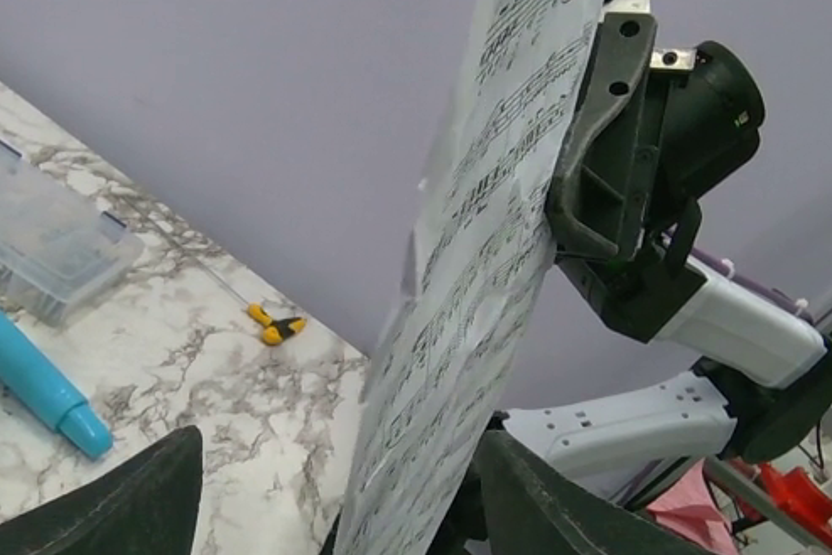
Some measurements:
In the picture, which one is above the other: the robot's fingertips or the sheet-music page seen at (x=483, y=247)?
the sheet-music page seen at (x=483, y=247)

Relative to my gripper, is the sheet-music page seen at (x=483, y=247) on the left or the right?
right

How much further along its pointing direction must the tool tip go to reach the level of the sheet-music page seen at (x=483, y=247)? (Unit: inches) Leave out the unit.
3

